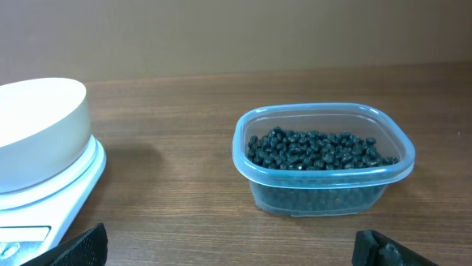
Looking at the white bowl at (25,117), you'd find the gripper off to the right in this shot.
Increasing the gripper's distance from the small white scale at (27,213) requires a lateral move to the right.
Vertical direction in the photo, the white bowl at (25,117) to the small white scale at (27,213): down.
